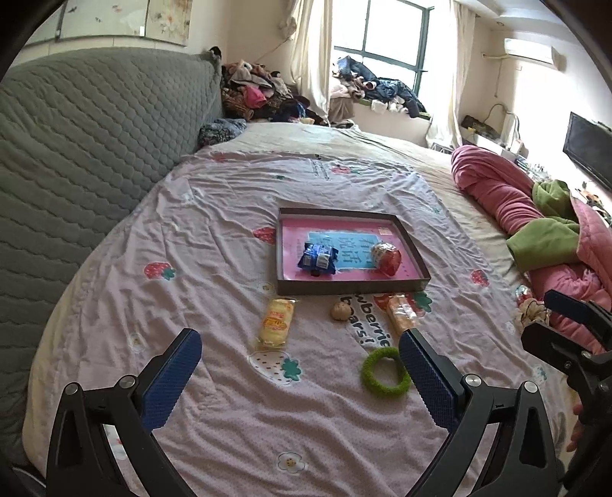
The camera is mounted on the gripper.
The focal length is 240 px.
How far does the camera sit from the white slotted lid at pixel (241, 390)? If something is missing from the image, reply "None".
None
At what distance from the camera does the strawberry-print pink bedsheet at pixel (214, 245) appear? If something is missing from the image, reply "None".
48.2 centimeters
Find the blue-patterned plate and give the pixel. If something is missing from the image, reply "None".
None
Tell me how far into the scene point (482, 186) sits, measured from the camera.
76.6 centimeters
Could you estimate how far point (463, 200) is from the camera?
82.6 centimeters
